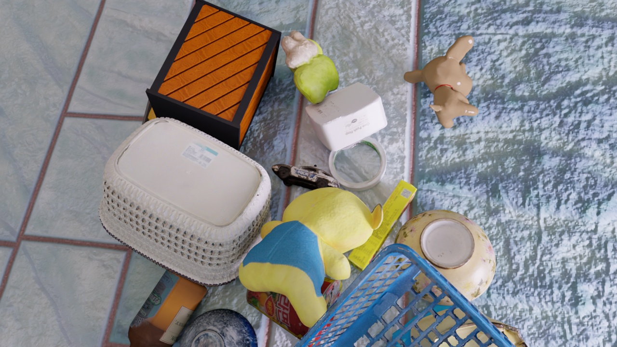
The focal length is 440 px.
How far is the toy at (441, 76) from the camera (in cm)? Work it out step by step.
Opposite edges: (405, 80), (471, 36)
Actual size ≈ 12.8 cm
Apparent size = √((471 - 405)² + (80 - 36)²) = 79 px
Distance = focal length × actual size / apparent size = 440 × 12.8 / 79 = 71.3 cm
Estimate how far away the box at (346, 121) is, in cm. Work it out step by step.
Opposite edges: (315, 132), (381, 99)
Actual size ≈ 12.0 cm
Apparent size = √((381 - 315)² + (132 - 99)²) = 74 px
Distance = focal length × actual size / apparent size = 440 × 12.0 / 74 = 71.4 cm
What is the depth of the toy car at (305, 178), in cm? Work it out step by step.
Opposite edges: (276, 175), (336, 179)
Actual size ≈ 9.5 cm
Apparent size = √((336 - 276)² + (179 - 175)²) = 60 px
Distance = focal length × actual size / apparent size = 440 × 9.5 / 60 = 69.7 cm
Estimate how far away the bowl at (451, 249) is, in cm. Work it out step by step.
Opposite edges: (408, 220), (490, 284)
Actual size ≈ 14.7 cm
Apparent size = √((490 - 408)² + (284 - 220)²) = 104 px
Distance = focal length × actual size / apparent size = 440 × 14.7 / 104 = 62.2 cm
